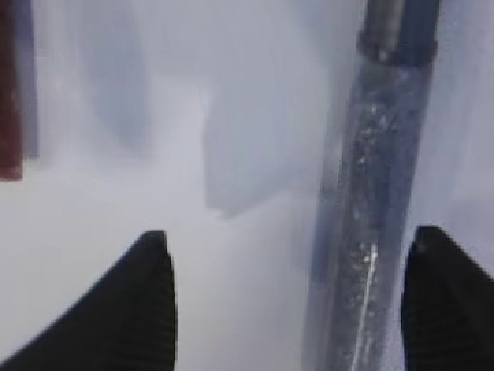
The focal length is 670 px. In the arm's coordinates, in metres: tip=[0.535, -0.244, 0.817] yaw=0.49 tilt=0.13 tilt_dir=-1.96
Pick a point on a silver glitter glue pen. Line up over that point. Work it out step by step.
Silver glitter glue pen: at (397, 36)
Where the gripper would land: (295, 178)
Error right in the picture: about 0.018 m
Error up in the picture: about 0.037 m
Picture right, in the arm's axes = (cos(yaw), sin(yaw)) = (cos(0.49), sin(0.49)) = (0.882, 0.471)
Picture up, in the arm's axes = (-sin(yaw), cos(yaw)) = (-0.471, 0.882)
Move = error right * picture right + error up * picture up = 0.018 * (0.882, 0.471) + 0.037 * (-0.471, 0.882) = (-0.002, 0.041) m
Target = tip + move = (0.535, -0.244) + (-0.002, 0.041) = (0.533, -0.203) m
Distance to move = sqrt((-0.002)^2 + 0.041^2) = 0.041 m
Lined up already (within 0.02 m)? 0.041 >= 0.02, so no
